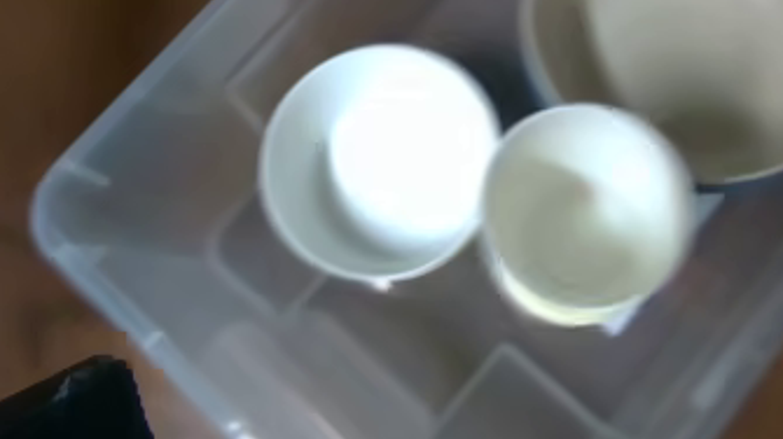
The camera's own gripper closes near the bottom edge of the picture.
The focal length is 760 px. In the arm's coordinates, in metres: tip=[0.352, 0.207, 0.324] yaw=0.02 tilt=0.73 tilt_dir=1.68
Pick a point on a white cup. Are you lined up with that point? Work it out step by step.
White cup: pixel (590, 208)
Spot straight below the gripper: (544, 396)
Offset right in the image ≈ 0.021 m
Offset up in the image ≈ 0.071 m
Image right, in the arm's axes = (cos(yaw), sin(yaw)) = (cos(0.02), sin(0.02)) = (1.000, 0.020)
Image up, in the arm's axes = (-sin(yaw), cos(yaw)) = (-0.020, 1.000)
Move = offset right × image right + offset up × image up = 0.021 × (1.000, 0.020) + 0.071 × (-0.020, 1.000) = (0.020, 0.071) m
New position = tip + move = (0.352, 0.207) + (0.020, 0.071) = (0.372, 0.278) m
Length of the move = √(0.020² + 0.071²) = 0.074 m
Lined up (within 0.02 m)? 0.074 ≥ 0.02, so no
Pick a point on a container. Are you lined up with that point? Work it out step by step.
Container: pixel (482, 437)
Spot straight below the gripper: (544, 396)
Offset right in the image ≈ -0.033 m
Offset up in the image ≈ -0.021 m
Image right, in the arm's axes = (cos(yaw), sin(yaw)) = (cos(0.02), sin(0.02)) = (1.000, 0.020)
Image up, in the arm's axes = (-sin(yaw), cos(yaw)) = (-0.020, 1.000)
Move = offset right × image right + offset up × image up = -0.033 × (1.000, 0.020) + (-0.021) × (-0.020, 1.000) = (-0.033, -0.022) m
New position = tip + move = (0.352, 0.207) + (-0.033, -0.022) = (0.319, 0.185) m
Length of the move = √((-0.033)² + (-0.022)²) = 0.040 m
Lined up (within 0.02 m)? 0.040 ≥ 0.02, so no
